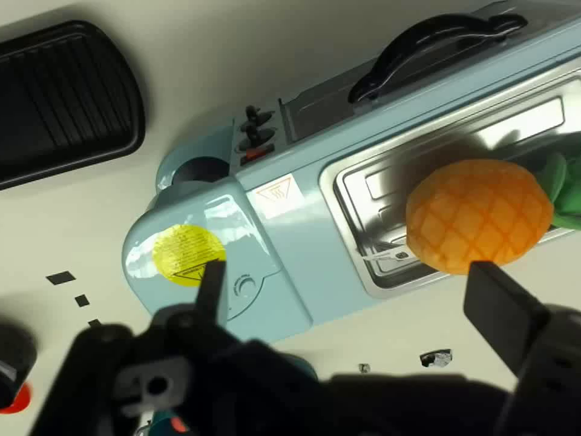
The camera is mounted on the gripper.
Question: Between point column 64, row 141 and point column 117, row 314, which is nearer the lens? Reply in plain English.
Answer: Point column 64, row 141, by the look of it.

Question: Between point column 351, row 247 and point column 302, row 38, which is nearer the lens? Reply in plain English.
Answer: Point column 351, row 247, by the look of it.

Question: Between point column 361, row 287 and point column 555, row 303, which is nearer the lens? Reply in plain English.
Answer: Point column 361, row 287, by the look of it.

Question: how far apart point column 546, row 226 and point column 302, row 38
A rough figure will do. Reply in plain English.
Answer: About 32 centimeters.

